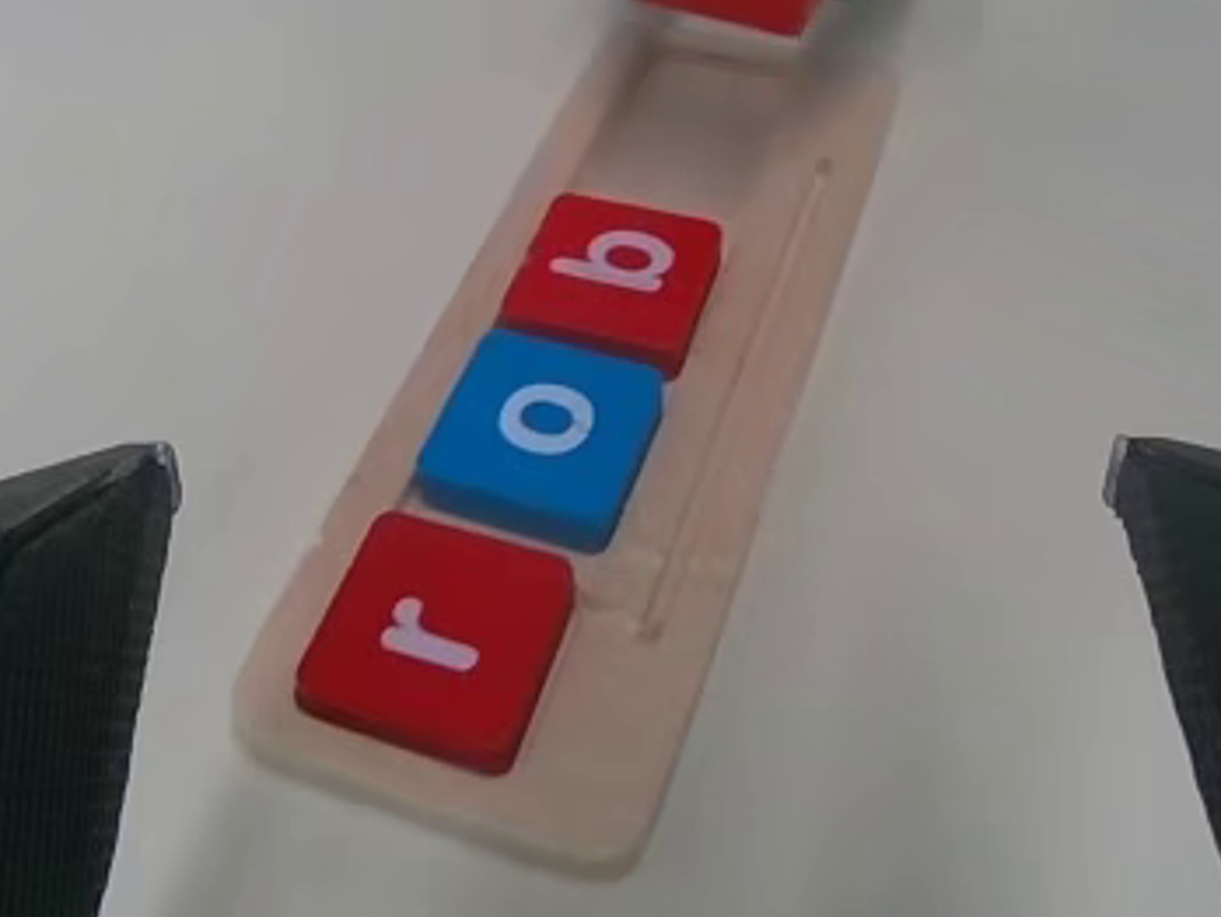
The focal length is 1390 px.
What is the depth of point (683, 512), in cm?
20.1
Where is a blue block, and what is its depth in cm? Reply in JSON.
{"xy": [540, 442], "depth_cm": 20.4}
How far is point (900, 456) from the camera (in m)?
0.210
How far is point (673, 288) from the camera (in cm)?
22.3
